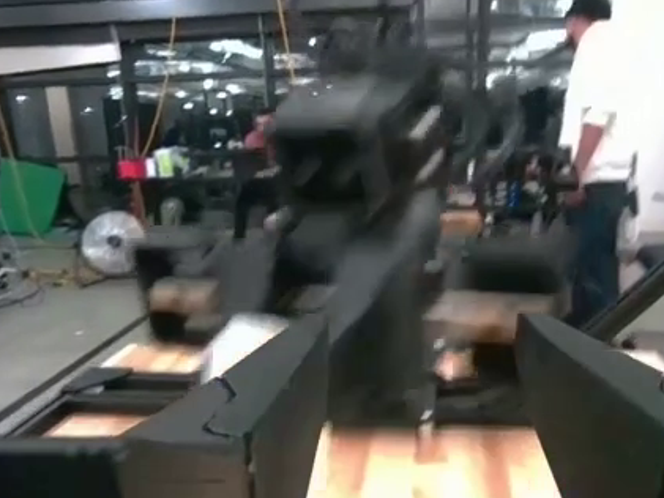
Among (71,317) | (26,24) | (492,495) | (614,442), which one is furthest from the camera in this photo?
(26,24)

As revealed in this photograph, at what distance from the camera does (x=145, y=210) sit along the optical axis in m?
4.359

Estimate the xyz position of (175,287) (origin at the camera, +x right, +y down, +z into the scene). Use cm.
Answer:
(-7.0, 1.7, 23.9)

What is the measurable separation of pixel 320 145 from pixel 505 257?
8.3 centimetres

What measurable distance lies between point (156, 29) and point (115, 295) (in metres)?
2.152

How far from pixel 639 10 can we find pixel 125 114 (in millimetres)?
3957

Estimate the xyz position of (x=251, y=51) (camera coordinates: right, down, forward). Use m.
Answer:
(-0.630, -1.579, 4.139)

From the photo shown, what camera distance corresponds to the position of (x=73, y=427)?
1.931 ft

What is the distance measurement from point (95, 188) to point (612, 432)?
5055 millimetres

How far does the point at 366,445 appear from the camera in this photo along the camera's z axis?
0.512 meters

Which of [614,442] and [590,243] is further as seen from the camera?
[590,243]

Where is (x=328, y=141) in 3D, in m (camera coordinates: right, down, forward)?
(-0.001, -0.042, 0.199)

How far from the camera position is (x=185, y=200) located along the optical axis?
172.61 inches

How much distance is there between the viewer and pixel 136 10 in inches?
166.85

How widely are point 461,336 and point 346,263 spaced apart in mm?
52

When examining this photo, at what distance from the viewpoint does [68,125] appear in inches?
180.52

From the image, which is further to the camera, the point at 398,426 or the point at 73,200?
the point at 73,200

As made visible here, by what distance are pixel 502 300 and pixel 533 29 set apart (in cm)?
414.0

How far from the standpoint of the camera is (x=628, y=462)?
6.4 centimetres

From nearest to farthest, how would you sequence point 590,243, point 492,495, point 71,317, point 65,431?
point 492,495, point 65,431, point 590,243, point 71,317

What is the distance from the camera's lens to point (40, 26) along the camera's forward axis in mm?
4432

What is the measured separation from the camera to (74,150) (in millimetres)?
4616
